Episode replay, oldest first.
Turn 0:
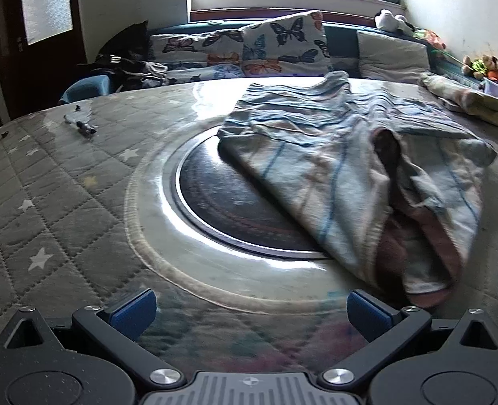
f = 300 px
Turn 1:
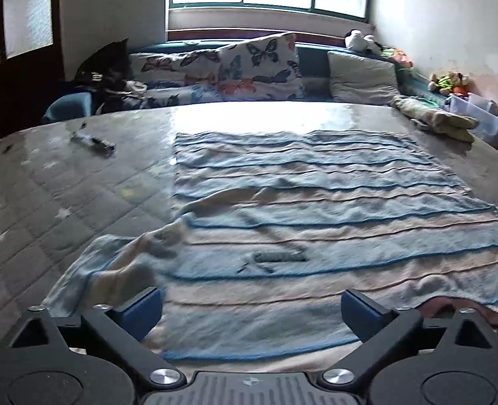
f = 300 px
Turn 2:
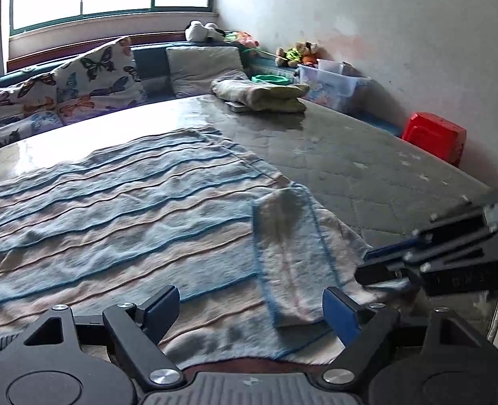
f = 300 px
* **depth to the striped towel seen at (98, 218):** 272 mm
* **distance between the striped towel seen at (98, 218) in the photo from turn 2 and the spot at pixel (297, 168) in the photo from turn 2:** 250 mm
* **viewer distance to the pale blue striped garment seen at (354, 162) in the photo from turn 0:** 221 mm
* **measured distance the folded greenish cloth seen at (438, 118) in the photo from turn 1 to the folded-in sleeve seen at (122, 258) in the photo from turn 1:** 660 mm
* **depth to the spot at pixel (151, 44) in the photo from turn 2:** 1935 mm
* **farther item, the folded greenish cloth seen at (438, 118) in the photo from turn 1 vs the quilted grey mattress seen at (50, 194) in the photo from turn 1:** The folded greenish cloth
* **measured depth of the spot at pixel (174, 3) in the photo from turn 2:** 2429 mm
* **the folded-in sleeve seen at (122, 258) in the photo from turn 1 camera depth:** 215 mm
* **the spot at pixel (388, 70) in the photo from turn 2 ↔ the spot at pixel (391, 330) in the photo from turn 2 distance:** 1943 mm
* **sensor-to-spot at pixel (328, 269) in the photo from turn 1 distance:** 229 mm
